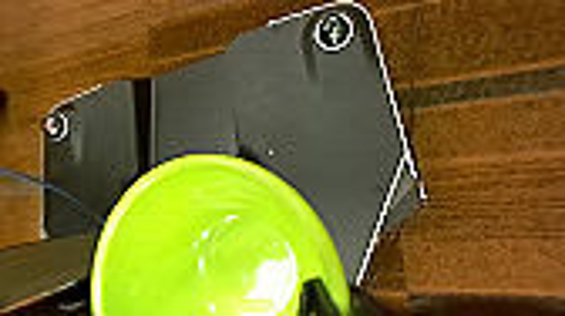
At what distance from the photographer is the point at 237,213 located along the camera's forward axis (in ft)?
0.523

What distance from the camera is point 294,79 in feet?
1.491

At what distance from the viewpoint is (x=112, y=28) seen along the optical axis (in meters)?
0.903

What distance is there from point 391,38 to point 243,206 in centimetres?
64.4

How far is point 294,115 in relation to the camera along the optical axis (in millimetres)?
451

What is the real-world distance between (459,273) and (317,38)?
547 millimetres

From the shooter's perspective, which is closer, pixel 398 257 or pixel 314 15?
pixel 314 15

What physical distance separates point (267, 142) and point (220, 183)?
32.7 cm

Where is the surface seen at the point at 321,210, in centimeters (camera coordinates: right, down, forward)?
(5.3, 7.1, 41.3)

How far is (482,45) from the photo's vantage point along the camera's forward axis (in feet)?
2.025

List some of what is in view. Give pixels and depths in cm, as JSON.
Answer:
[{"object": "yellow-green bowl", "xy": [210, 243], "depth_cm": 16.9}]

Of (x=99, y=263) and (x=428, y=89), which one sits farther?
(x=428, y=89)

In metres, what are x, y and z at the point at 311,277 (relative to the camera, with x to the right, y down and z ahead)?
(0.013, 0.052, 0.132)

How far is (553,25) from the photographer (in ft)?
1.923

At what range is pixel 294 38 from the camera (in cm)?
45.6

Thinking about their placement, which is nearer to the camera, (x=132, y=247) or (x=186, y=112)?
(x=132, y=247)

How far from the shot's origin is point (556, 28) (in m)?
0.585

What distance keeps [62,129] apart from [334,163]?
0.522 metres
